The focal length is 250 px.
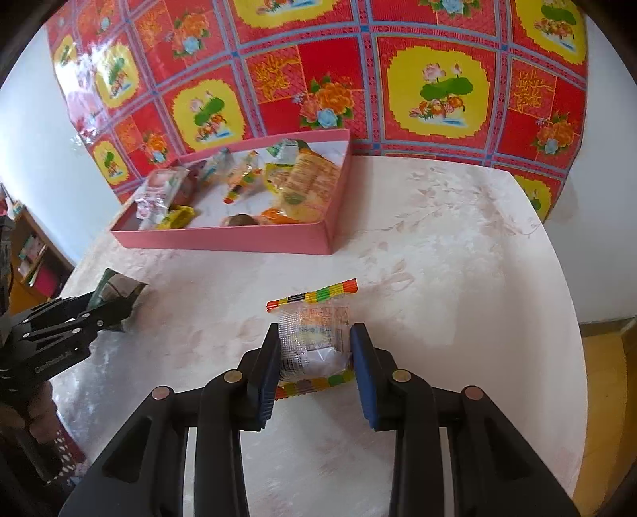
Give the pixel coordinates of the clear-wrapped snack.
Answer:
[315,338]

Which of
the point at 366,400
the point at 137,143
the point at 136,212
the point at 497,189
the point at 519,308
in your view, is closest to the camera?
the point at 366,400

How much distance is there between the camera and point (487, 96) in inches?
6.56

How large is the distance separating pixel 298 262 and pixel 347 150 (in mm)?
123

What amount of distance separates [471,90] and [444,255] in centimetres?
19.2

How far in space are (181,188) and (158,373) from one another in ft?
0.675

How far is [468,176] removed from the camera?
21.6 centimetres

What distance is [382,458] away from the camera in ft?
0.303

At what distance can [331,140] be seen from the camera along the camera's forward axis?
267 mm

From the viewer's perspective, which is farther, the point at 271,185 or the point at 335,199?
the point at 271,185

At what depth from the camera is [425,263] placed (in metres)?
0.159

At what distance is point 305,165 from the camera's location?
0.675 feet

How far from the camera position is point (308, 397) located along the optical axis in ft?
0.394

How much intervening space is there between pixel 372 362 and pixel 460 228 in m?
0.144

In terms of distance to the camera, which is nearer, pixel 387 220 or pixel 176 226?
pixel 387 220

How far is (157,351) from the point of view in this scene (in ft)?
0.491

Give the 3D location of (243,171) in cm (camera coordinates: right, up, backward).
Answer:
(-7.7, 9.7, -22.8)

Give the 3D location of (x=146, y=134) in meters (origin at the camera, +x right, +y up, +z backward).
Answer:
(-0.287, 0.220, -0.287)
